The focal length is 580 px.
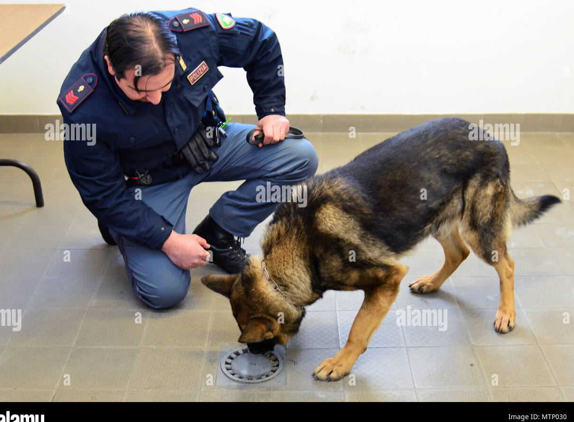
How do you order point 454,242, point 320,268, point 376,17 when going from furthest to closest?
point 376,17 → point 454,242 → point 320,268

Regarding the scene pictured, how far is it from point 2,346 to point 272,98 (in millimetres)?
1998

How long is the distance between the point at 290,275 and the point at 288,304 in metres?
0.13

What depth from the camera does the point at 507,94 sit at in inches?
193

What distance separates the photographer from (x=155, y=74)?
8.31 ft

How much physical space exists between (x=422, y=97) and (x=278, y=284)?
9.73 feet

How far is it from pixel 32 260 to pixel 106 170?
101 cm

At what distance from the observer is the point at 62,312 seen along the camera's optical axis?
10.2 ft

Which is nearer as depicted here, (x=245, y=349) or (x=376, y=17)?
(x=245, y=349)

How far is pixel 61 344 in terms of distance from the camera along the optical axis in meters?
2.90

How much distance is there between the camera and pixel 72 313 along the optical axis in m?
3.10

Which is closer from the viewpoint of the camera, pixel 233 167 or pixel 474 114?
pixel 233 167

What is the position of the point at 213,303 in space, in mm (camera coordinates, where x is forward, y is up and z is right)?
(3192, -510, -405)

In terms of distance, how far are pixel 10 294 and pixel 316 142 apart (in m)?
2.71

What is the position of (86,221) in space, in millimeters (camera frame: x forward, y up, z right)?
(3901, -74, -1354)

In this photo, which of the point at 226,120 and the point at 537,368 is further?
the point at 226,120

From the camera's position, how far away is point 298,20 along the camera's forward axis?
4.67m

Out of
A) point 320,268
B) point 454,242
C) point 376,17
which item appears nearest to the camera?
point 320,268

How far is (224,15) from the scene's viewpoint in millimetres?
3288

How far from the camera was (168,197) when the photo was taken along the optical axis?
10.8ft

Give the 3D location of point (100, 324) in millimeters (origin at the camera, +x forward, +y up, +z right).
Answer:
(3034, -596, -982)

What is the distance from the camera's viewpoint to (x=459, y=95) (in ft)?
16.1

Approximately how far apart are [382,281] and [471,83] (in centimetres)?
288
